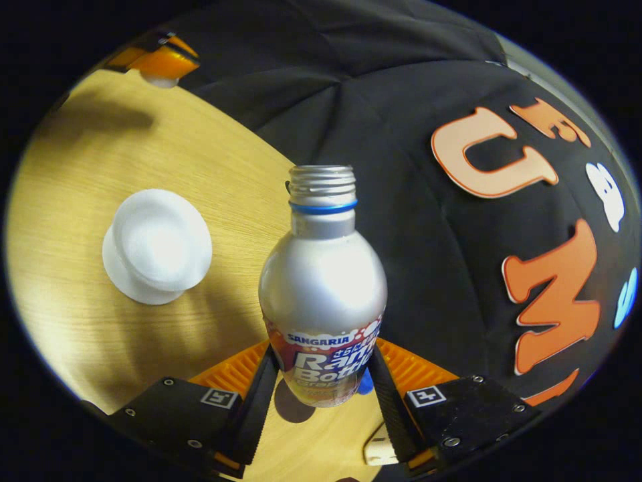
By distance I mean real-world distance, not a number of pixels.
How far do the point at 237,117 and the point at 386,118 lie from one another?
0.495 m

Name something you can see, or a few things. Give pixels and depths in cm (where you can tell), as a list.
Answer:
- coaster [291,409]
- white charger [378,452]
- bottle [322,288]: 7.3 cm
- teacup [158,242]

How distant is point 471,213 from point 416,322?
0.290m

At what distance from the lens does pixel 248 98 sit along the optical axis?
55.5cm

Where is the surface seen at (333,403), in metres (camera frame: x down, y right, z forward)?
(0.135, 0.009, 0.115)

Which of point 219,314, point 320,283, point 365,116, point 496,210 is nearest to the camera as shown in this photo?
point 320,283

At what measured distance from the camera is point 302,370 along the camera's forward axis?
0.285 feet

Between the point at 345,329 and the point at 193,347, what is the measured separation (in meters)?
0.187

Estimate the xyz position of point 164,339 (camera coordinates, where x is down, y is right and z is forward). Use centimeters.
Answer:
(10.5, -15.0, 14.3)

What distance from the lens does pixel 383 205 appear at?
49.0cm

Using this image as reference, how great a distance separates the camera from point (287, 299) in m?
0.075

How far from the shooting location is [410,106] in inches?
18.01

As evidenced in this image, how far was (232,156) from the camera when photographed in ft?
1.257

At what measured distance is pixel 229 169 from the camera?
36.0 cm

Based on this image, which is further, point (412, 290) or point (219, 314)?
point (412, 290)

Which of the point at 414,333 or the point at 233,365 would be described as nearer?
the point at 233,365

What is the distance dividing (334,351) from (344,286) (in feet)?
0.111

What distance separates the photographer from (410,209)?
0.450 m
